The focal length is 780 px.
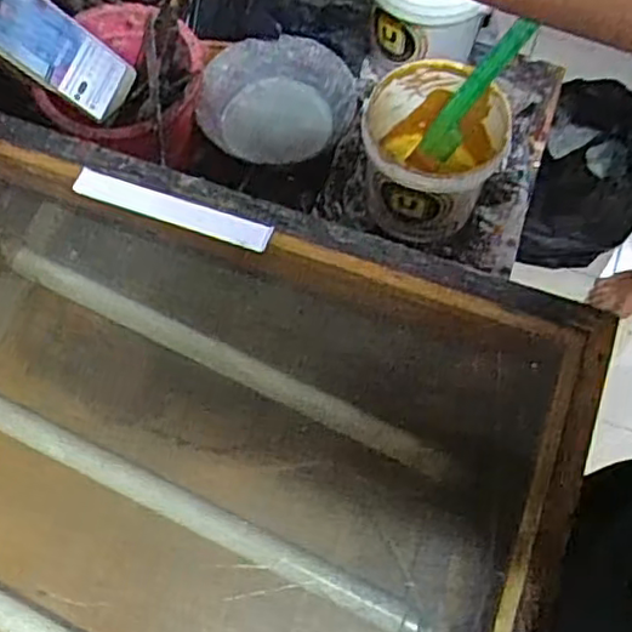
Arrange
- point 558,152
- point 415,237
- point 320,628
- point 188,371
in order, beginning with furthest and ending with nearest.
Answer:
point 558,152
point 415,237
point 188,371
point 320,628

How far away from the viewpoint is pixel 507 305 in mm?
585

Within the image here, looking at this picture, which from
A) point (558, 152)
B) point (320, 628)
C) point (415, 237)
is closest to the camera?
point (320, 628)

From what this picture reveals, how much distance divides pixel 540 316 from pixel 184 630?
361 millimetres

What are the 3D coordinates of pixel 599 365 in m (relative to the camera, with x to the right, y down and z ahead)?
(0.199, 0.035, 0.557)

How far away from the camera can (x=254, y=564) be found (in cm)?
58.7

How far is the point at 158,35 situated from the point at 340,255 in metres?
0.276

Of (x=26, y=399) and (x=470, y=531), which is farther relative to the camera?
(x=26, y=399)

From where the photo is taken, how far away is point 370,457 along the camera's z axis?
625 millimetres

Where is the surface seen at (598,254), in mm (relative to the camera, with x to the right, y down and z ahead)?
(539, -118, 1524)

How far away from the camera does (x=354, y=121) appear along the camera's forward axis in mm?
783

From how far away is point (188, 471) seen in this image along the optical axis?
25.36 inches

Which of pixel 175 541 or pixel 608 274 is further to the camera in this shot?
pixel 608 274

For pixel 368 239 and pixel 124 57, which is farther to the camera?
pixel 124 57

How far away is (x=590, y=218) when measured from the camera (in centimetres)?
147.5

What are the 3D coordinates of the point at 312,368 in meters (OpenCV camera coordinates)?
(-0.003, 0.047, 0.699)

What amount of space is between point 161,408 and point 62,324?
123mm

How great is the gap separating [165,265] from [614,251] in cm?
105.5

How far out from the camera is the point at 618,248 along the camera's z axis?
4.944ft

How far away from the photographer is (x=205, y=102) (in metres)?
0.788

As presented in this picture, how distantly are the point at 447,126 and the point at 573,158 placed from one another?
0.773 meters

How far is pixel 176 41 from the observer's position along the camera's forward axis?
0.712m

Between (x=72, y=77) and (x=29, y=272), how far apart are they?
0.186 metres
